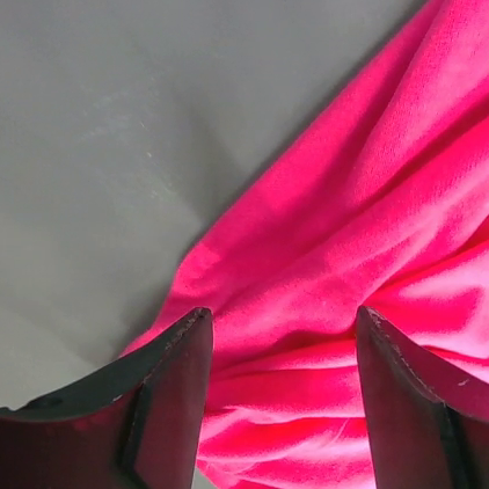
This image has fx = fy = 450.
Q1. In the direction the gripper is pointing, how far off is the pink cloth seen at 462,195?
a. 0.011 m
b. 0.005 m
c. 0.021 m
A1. c

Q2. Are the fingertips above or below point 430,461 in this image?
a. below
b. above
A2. b

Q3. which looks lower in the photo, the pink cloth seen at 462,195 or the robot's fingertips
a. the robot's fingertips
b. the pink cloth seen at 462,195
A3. a

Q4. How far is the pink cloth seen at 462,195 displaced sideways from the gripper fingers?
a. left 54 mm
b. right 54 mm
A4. b

